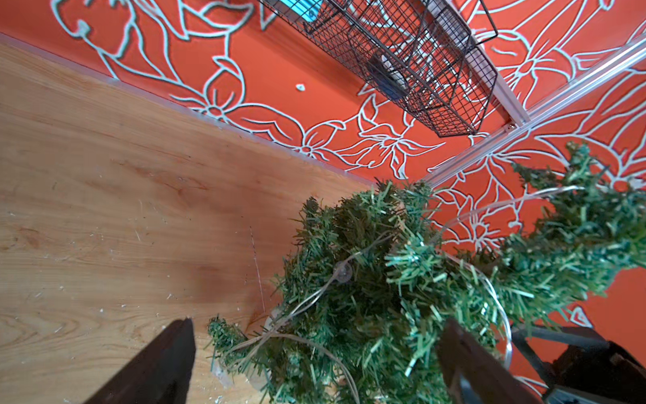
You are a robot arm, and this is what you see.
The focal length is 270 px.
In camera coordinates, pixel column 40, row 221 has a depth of 279 mm.
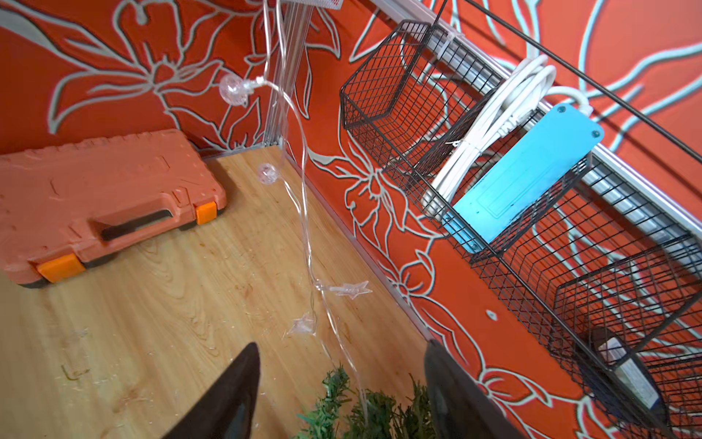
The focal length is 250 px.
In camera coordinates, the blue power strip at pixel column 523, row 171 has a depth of 247 mm.
